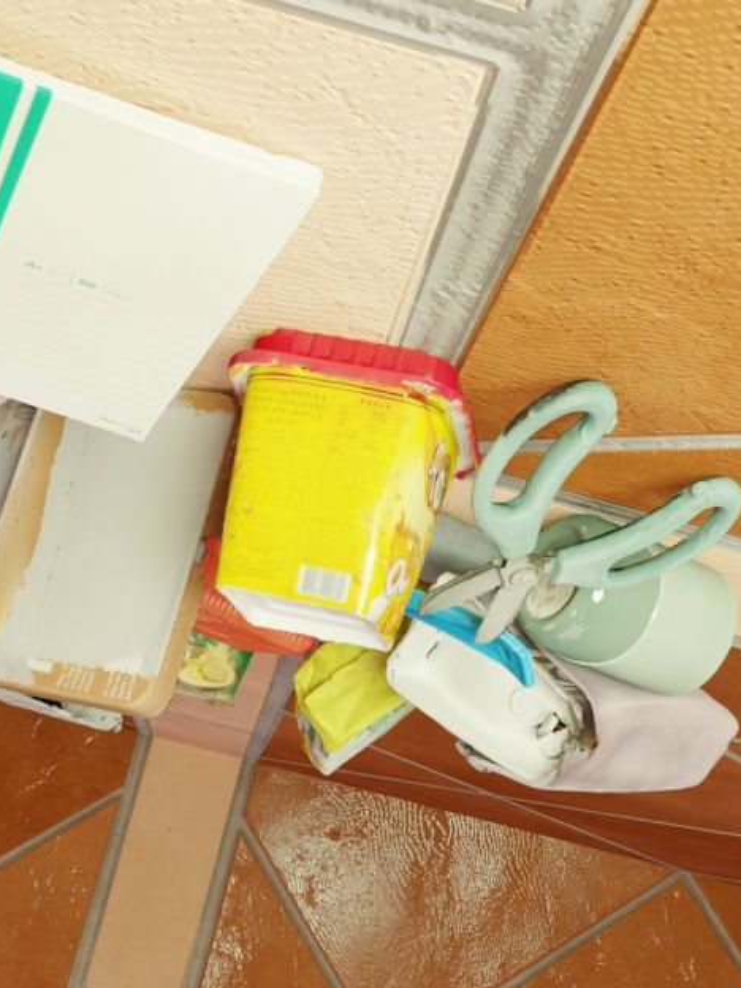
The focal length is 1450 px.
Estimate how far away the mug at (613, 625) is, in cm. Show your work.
Edge pixels: (535, 547), (737, 621)
Actual size ≈ 12.5 cm
Size in pixels = √((737 - 535)² + (621 - 547)²) = 215 px
Distance = focal length × actual size / size in pixels = 1450 × 12.5 / 215 = 84.3 cm
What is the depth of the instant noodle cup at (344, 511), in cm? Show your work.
Edge pixels: (344, 337), (344, 642)
Actual size ≈ 14.4 cm
Size in pixels = 642 - 337 = 305 px
Distance = focal length × actual size / size in pixels = 1450 × 14.4 / 305 = 68.5 cm
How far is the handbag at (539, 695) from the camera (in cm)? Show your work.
Edge pixels: (388, 655), (706, 777)
Actual size ≈ 21.5 cm
Size in pixels = √((706 - 388)² + (777 - 655)²) = 341 px
Distance = focal length × actual size / size in pixels = 1450 × 21.5 / 341 = 91.4 cm
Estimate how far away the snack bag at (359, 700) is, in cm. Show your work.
Edge pixels: (297, 728), (386, 662)
Actual size ≈ 8.2 cm
Size in pixels = √((386 - 297)² + (728 - 662)²) = 111 px
Distance = focal length × actual size / size in pixels = 1450 × 8.2 / 111 = 107.1 cm
